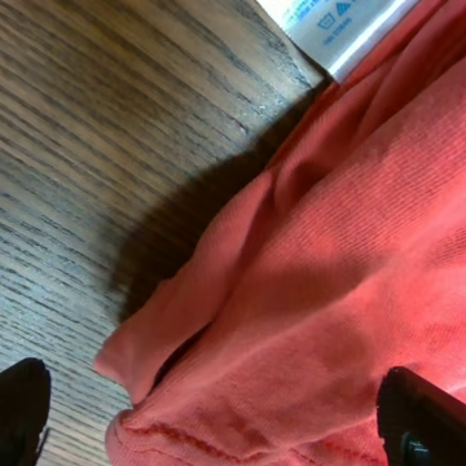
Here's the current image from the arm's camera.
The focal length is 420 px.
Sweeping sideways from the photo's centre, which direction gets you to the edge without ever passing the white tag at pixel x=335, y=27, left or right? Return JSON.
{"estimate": "left"}
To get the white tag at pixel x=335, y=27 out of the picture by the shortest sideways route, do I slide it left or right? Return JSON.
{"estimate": "right"}
